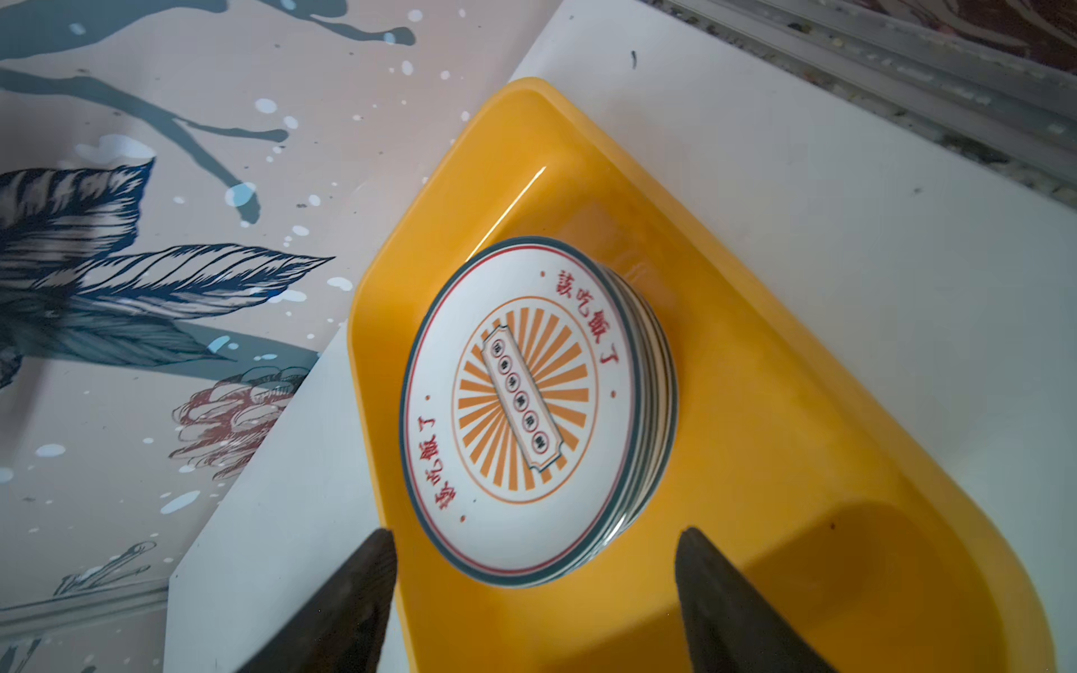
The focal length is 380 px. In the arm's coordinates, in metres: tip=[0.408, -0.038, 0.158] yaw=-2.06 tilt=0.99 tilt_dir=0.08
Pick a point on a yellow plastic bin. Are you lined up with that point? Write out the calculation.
Yellow plastic bin: pixel (798, 475)
Spot straight below the gripper: (703, 500)
Error right in the picture ≈ 0.045 m
Error up in the picture ≈ 0.013 m
Picture right, in the arm's axes = (cos(yaw), sin(yaw)) = (cos(-2.06), sin(-2.06)) = (-0.470, -0.883)
Picture up, in the arm's axes = (-sin(yaw), cos(yaw)) = (0.883, -0.470)
Move = error right · picture right + error up · picture up = 0.045 · (-0.470, -0.883) + 0.013 · (0.883, -0.470) = (-0.010, -0.046) m
Goal = tip + move = (0.408, -0.038) + (-0.010, -0.046) = (0.398, -0.084) m
Distance to move = √((-0.010)² + (-0.046)²) = 0.047 m
Lined up (within 0.02 m)? 0.047 ≥ 0.02, so no
